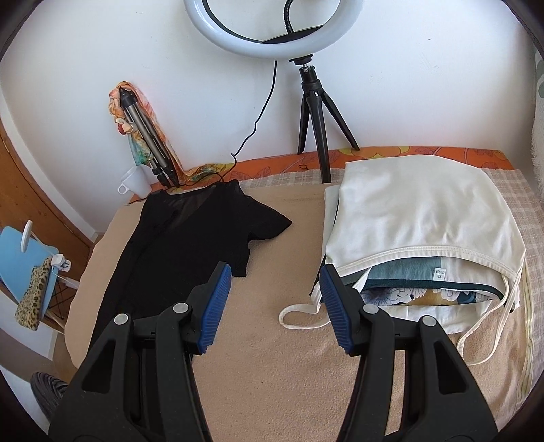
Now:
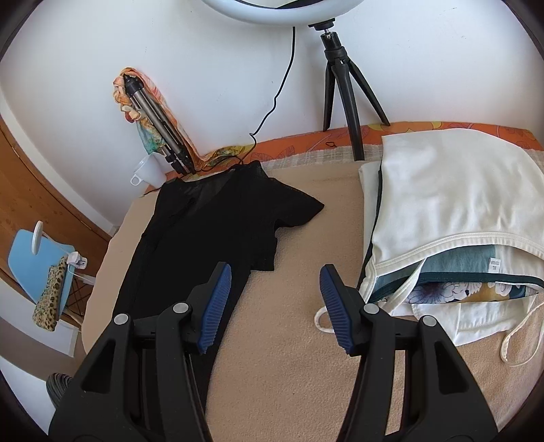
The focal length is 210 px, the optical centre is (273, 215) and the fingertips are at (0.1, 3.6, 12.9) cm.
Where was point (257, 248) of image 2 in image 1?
[231, 257]
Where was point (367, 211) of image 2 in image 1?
[326, 227]
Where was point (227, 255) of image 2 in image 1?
[207, 263]
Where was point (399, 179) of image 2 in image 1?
[353, 201]
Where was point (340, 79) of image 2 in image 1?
[313, 110]
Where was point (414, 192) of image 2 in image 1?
[364, 212]
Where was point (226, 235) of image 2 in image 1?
[206, 245]
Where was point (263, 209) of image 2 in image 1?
[239, 224]
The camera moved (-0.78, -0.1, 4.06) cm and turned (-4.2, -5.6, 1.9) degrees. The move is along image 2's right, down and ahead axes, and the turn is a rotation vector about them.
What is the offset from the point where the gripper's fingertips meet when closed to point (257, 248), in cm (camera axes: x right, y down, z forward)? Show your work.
Match in image 1: (231, 257)
Lens distortion: small
With the camera's turn undone = (231, 257) rotated by (4.2, 5.6, -1.9) degrees = (253, 242)
Shift in y = 242 − 248 = -6 px, too small to triangulate
Depth by eye ≈ 24.7 cm
Right of the camera = (x − centre x) × depth / focal length = (257 − 273) × 24.7 / 210 = -1.9 cm
Down from the camera = (y − centre y) × depth / focal length = (248 − 215) × 24.7 / 210 = 3.9 cm
Offset = (right, down, depth) − fingertips = (-1.9, 3.9, 24.7) − (0.1, 3.6, 12.9) = (-2.0, 0.3, 11.8) cm
Between the fingers? no
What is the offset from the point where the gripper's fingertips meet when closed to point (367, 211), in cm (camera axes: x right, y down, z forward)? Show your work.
Match in image 1: (326, 227)
Lens distortion: too large to triangulate
Depth by eye ≈ 19.7 cm
Right of the camera ≈ 9.5 cm
Down from the camera ≈ -0.5 cm
Offset = (right, down, depth) − fingertips = (9.5, -0.5, 19.7) − (0.1, 3.6, 12.9) = (9.4, -4.1, 6.8) cm
Between the fingers? no
